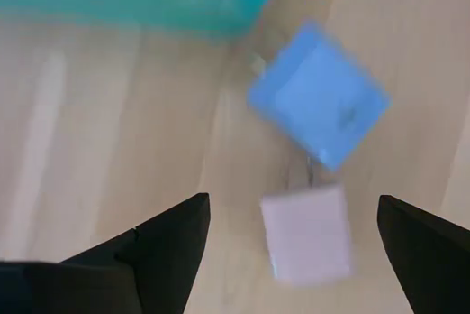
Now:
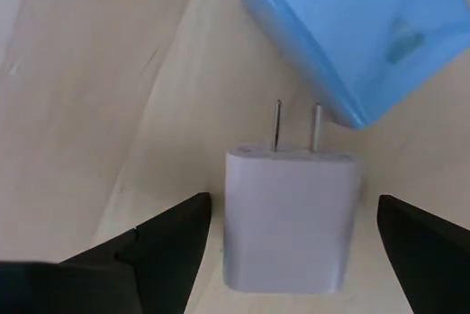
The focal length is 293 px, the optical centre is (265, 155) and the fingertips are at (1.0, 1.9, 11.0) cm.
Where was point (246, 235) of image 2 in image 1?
[281, 249]
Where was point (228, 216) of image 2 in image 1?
[267, 240]
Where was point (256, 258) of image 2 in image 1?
[290, 263]
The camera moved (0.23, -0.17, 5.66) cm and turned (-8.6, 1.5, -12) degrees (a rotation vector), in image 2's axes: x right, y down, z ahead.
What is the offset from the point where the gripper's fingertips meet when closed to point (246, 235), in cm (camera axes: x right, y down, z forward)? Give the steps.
Same point in image 1: (281, 249)
Lens distortion: small
Without the rotation = (281, 249) rotated by (8.6, -1.5, 12) degrees = (258, 203)
Disparity in y = 203 − 235 = -32 px
Pixels from centre = 203 − 155 = 48 px
Depth = (focal length × move down − pixels from centre × move ahead) / disparity = (293 × (-0.17) − 48 × 5.66) / (-32) = (-49.81 − 271.68) / (-32) = -321.49 / (-32) = 10.0 cm
Right of the camera = (x − centre x) × depth / focal length = (246 − 265) × 10.0 / 293 = -0.6 cm
Down from the camera = (y − centre y) × depth / focal length = (235 − 155) × 10.0 / 293 = 2.7 cm
Offset = (right, down, depth) − fingertips = (-0.6, 2.7, 10.0) − (1.0, 1.9, 11.0) = (-1.6, 0.8, -1.0) cm
Would closing now pinch that exact spot? yes
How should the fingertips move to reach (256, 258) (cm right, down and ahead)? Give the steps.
Same point in image 1: (290, 263)
Lens distortion: small
Without the rotation = (290, 263) rotated by (8.6, -1.5, 12) degrees = (264, 217)
Disparity in y = 217 − 258 = -41 px
Pixels from centre = 217 − 155 = 62 px
Depth = (focal length × move down − pixels from centre × move ahead) / disparity = (293 × (-0.17) − 62 × 5.66) / (-41) = (-49.81 − 350.92) / (-41) = -400.73 / (-41) = 9.8 cm
Right of the camera = (x − centre x) × depth / focal length = (256 − 265) × 9.8 / 293 = -0.3 cm
Down from the camera = (y − centre y) × depth / focal length = (258 − 155) × 9.8 / 293 = 3.4 cm
Offset = (right, down, depth) − fingertips = (-0.3, 3.4, 9.8) − (1.0, 1.9, 11.0) = (-1.3, 1.5, -1.2) cm
Would closing now pinch that exact spot? maybe
